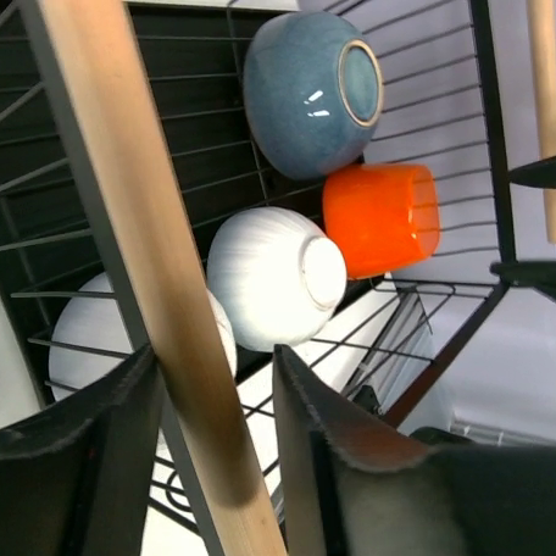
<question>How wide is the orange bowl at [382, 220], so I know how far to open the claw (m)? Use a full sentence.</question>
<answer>The physical width of the orange bowl at [382, 220] comes out to 0.103m.</answer>
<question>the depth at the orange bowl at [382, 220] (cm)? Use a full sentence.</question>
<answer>The depth of the orange bowl at [382, 220] is 41.6cm.</answer>
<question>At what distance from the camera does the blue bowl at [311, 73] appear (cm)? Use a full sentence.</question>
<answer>From the viewpoint of this photo, the blue bowl at [311, 73] is 36.1cm away.</answer>
